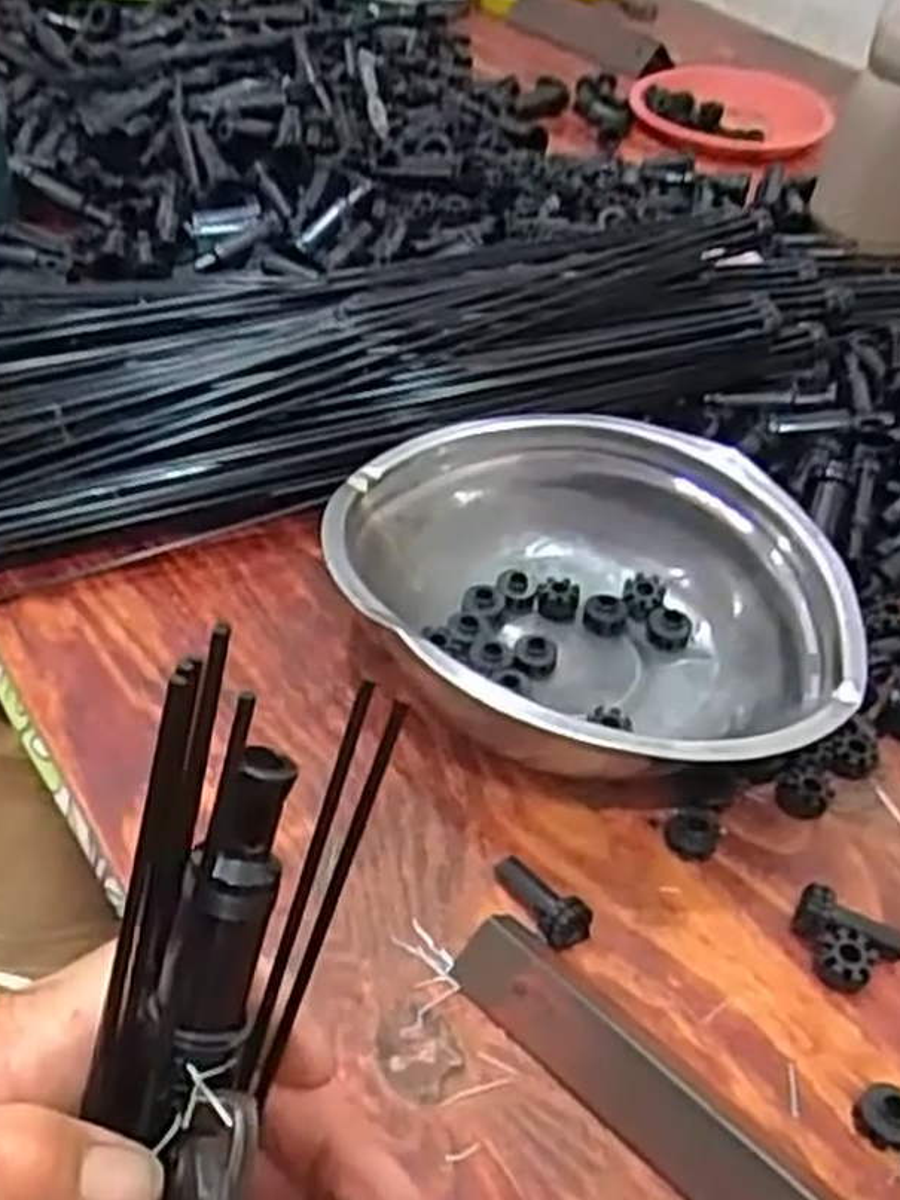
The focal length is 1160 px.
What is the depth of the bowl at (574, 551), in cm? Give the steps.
Endpoints: (341, 595), (858, 595)
True size ≈ 21.6 cm
Size in the image = 858 - 341 = 517 px
Depth = focal length × true size / size in the image = 1160 × 21.6 / 517 = 48.5 cm
